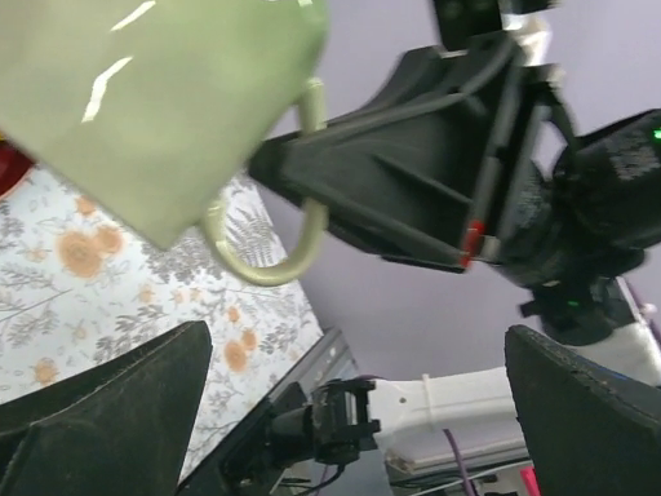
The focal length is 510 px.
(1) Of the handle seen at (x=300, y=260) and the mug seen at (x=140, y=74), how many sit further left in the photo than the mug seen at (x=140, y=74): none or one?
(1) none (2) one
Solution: (1)
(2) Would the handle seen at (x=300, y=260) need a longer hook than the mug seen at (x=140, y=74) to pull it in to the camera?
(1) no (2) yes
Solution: (2)
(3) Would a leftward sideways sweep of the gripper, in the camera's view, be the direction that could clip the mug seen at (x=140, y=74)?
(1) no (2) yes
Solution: (2)
